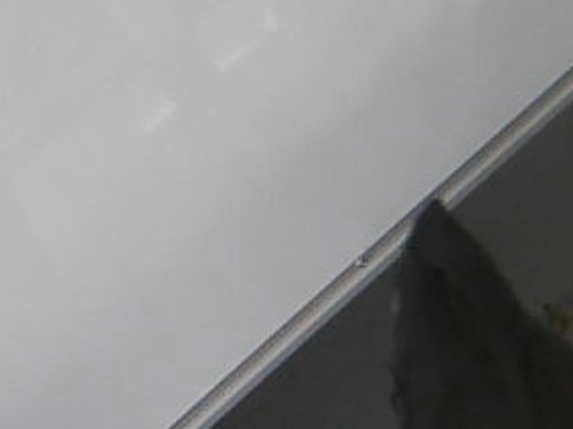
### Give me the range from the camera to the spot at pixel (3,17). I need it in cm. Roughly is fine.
The camera is 34 centimetres from the spot at pixel (3,17).

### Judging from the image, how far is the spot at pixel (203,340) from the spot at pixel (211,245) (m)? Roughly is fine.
I'd say 0.05 metres.

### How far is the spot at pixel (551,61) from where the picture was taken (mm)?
The camera is 518 millimetres from the spot at pixel (551,61).

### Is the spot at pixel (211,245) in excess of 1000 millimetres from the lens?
no

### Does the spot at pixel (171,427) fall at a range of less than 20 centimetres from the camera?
no

